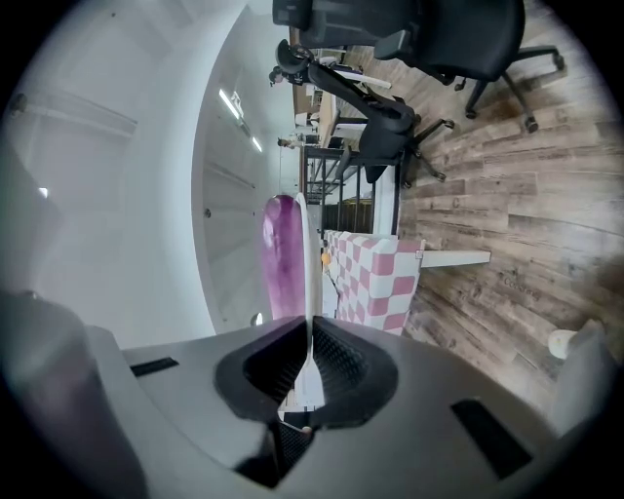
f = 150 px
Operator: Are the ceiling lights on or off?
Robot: On
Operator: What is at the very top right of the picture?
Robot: It is a black office chair on wheels.
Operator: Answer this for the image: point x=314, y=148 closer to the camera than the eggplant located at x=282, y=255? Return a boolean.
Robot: false
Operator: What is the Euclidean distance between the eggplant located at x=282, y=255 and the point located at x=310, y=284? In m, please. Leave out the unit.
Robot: 0.04
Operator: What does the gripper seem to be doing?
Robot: Handling a long, thin white object
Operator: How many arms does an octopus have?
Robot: An octopus has eight arms.
